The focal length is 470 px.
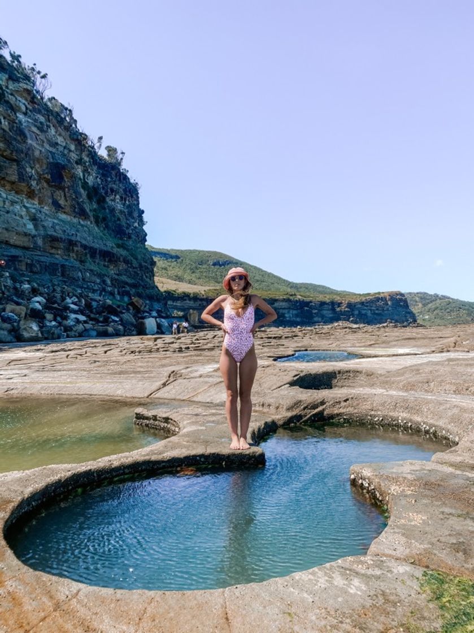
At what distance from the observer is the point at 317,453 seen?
190 inches

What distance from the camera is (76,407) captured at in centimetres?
802

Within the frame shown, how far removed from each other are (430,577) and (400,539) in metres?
0.36

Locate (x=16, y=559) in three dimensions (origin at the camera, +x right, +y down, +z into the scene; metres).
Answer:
(-1.09, 1.20, 2.32)

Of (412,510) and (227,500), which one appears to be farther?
(227,500)

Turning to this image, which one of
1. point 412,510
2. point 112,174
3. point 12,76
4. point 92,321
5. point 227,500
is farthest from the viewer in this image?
point 112,174

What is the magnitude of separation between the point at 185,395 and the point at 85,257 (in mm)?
36364

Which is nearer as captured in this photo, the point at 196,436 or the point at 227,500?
the point at 227,500

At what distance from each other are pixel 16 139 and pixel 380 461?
38.5 m

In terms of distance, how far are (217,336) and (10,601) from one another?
70.0 ft

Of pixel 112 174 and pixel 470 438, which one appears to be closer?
pixel 470 438

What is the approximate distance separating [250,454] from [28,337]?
22.3 m

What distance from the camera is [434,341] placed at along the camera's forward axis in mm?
20297

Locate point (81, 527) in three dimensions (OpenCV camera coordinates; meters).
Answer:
(-1.01, 1.37, 3.04)

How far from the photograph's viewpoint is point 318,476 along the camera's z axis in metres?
3.99

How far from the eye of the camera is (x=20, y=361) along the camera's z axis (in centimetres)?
1445

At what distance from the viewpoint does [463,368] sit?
7.68 metres

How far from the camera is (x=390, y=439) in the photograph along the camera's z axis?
5.45 metres

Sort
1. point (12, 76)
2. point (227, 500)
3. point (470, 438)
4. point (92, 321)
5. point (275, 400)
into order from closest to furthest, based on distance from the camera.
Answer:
point (227, 500), point (470, 438), point (275, 400), point (92, 321), point (12, 76)

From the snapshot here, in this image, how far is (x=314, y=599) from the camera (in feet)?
6.29

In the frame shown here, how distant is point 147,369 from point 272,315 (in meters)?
7.14

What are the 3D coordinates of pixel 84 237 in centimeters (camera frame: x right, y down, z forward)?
(-1388, -722, 4272)

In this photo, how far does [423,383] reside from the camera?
7102 mm
